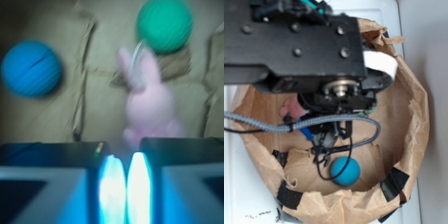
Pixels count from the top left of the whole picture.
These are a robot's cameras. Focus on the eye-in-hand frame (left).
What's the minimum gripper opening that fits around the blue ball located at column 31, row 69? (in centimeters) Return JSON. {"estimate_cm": 4.1}
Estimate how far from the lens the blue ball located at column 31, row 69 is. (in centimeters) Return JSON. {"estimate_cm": 13.3}
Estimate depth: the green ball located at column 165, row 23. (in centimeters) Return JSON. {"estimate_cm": 12.7}
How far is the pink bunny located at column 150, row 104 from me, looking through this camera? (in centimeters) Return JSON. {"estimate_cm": 13.2}
